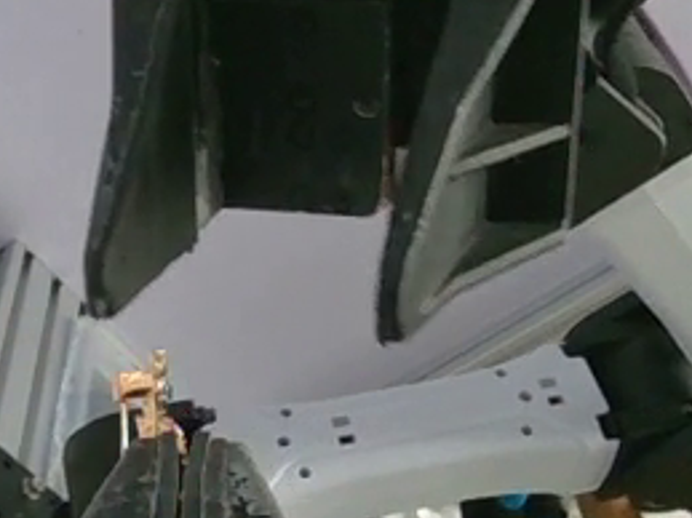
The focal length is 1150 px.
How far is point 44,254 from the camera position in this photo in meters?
0.835

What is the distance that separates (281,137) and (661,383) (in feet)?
1.144

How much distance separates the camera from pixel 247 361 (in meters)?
0.907

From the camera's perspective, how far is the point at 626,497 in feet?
1.850

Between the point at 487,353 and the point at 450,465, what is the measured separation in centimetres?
31.2

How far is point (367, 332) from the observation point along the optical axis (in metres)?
0.904

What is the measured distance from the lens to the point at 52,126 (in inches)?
30.62

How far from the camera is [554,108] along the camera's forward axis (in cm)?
24.8

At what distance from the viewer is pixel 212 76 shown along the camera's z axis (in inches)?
10.41

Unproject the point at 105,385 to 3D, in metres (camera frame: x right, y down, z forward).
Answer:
(-0.174, 0.091, 0.808)

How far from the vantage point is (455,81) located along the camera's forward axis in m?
0.211

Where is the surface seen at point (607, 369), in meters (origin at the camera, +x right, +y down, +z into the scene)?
(0.126, 0.055, 0.579)

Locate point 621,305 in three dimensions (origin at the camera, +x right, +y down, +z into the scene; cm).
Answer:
(13.6, 2.4, 59.8)

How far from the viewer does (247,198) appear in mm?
280
